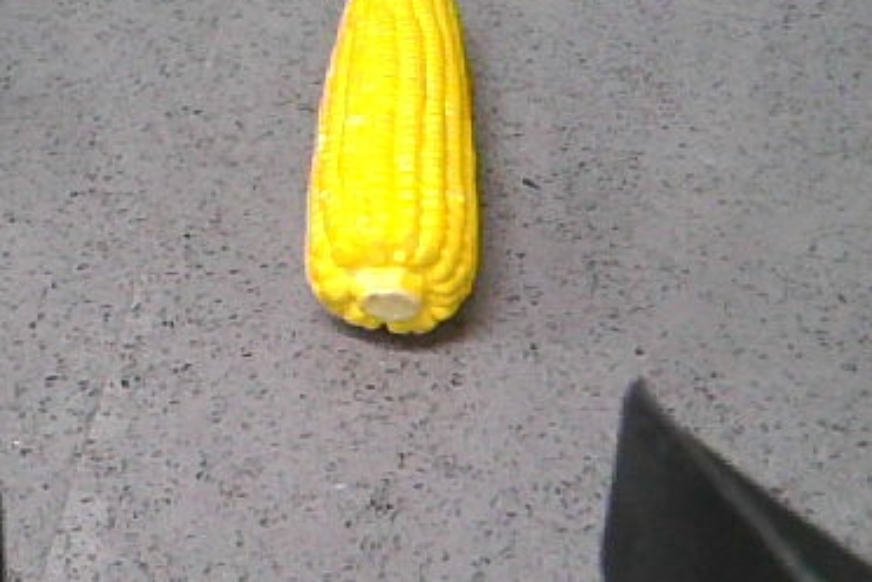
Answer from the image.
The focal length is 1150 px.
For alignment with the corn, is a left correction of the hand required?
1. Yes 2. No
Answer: 2
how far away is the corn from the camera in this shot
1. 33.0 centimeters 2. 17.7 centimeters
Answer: 1
